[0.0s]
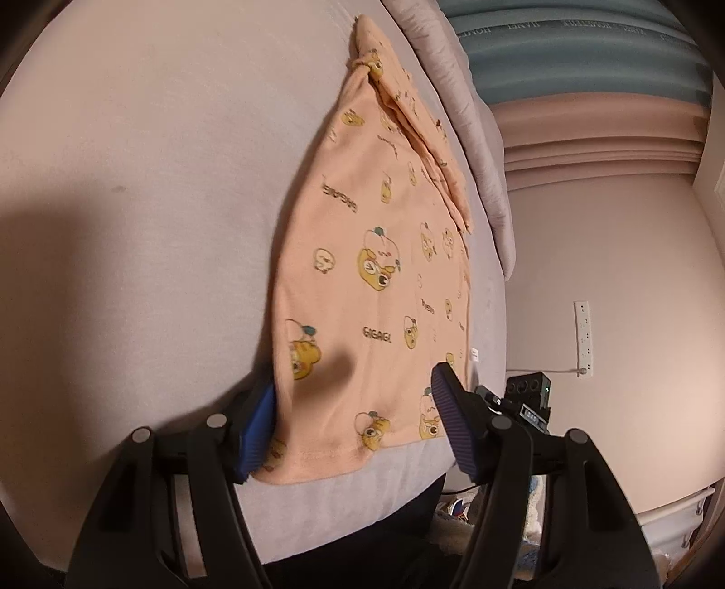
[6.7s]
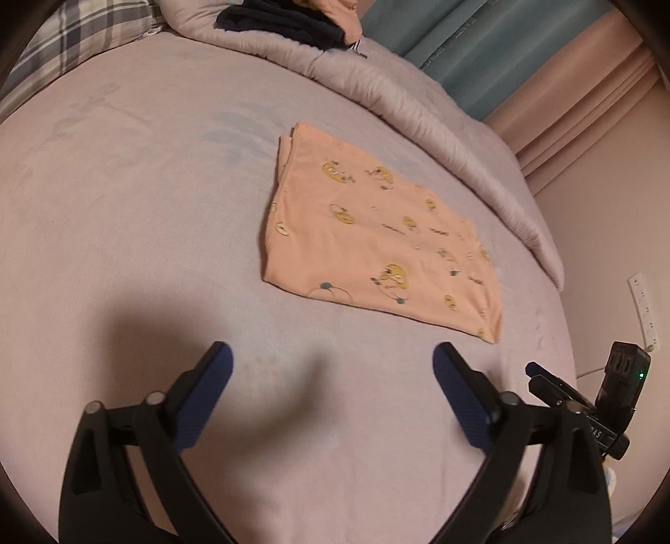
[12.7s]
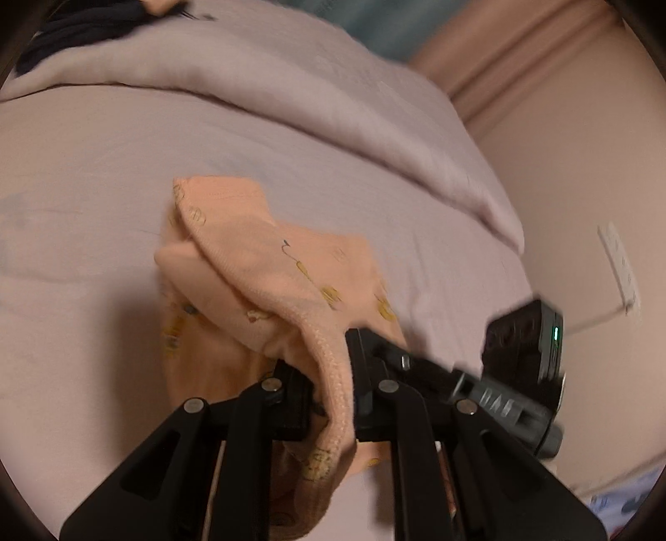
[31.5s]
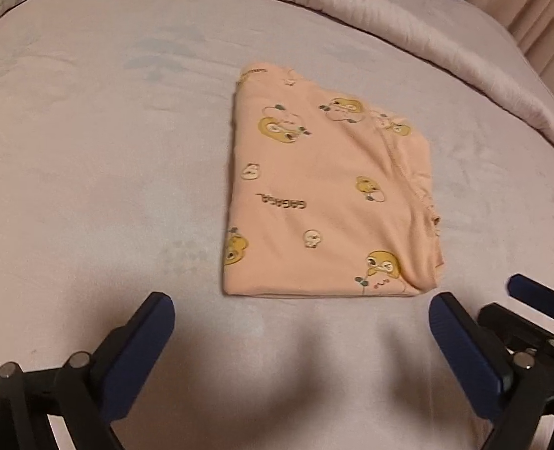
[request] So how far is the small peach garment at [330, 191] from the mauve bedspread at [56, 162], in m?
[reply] 0.23 meters
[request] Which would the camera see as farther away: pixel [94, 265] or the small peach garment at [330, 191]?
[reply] the small peach garment at [330, 191]
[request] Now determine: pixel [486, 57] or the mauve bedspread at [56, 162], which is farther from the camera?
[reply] pixel [486, 57]
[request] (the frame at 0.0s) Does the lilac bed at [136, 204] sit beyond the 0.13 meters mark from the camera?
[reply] no
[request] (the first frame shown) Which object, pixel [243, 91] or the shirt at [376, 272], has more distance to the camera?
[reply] the shirt at [376, 272]
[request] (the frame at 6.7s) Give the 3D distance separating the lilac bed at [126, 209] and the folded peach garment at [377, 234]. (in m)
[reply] 0.24 meters
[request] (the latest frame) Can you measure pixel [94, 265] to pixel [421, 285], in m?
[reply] 0.24 meters
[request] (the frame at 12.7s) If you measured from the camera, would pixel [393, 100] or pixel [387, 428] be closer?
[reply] pixel [387, 428]
